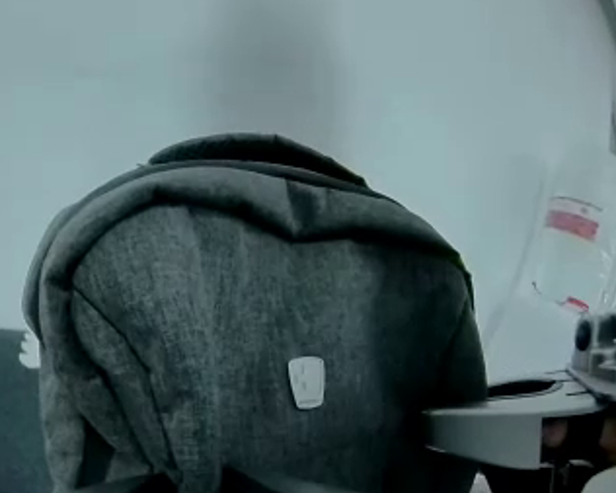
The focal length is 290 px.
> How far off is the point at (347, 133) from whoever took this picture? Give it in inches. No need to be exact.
21in
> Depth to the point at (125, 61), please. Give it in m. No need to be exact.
0.32m
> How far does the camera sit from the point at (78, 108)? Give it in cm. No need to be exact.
30cm
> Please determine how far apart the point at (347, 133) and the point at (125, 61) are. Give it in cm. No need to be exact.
36cm
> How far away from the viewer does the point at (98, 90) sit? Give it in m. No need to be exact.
0.31m
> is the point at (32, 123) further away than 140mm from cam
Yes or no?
yes
